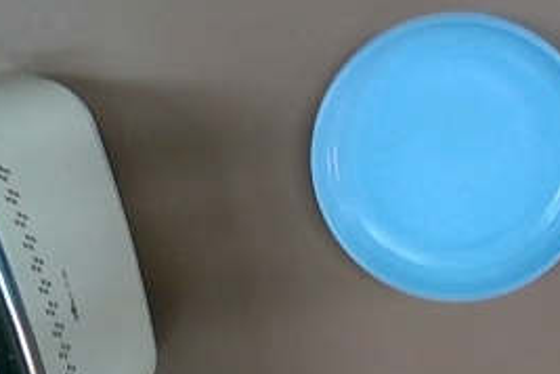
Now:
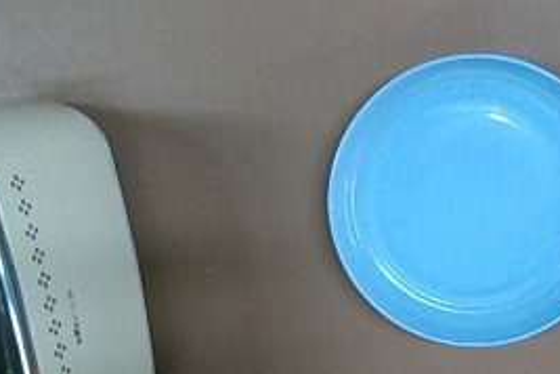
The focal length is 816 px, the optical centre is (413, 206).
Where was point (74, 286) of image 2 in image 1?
[67, 266]
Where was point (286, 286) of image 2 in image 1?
[275, 246]
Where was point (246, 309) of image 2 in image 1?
[238, 269]
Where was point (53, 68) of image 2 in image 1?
[31, 39]
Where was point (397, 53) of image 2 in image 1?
[374, 14]
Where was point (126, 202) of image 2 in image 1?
[114, 170]
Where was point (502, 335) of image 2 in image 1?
[486, 287]
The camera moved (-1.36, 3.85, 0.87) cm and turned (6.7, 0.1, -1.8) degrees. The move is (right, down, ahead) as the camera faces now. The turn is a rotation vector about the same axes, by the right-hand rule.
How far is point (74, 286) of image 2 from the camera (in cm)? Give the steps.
In image 1: (67, 266)
Lens distortion: small
Without the rotation = (67, 266) rotated by (-6.7, -0.1, 1.8) degrees = (57, 352)
Disparity in y = 352 - 286 = 66 px
Pixels from centre = 352 - 206 = 146 px
Depth = (focal length * move down - pixels from centre * move ahead) / disparity = (816 * 3.85 - 146 * 0.87) / 66 = (3141.6 - 127.02) / 66 = 3014.58 / 66 = 45.7 cm
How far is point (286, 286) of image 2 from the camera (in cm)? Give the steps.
In image 1: (275, 246)
Lens distortion: small
Without the rotation = (275, 246) rotated by (-6.7, -0.1, 1.8) degrees = (269, 338)
Disparity in y = 338 - 286 = 52 px
Pixels from centre = 338 - 206 = 132 px
Depth = (focal length * move down - pixels from centre * move ahead) / disparity = (816 * 3.85 - 132 * 0.87) / 52 = (3141.6 - 114.84) / 52 = 3026.76 / 52 = 58.2 cm
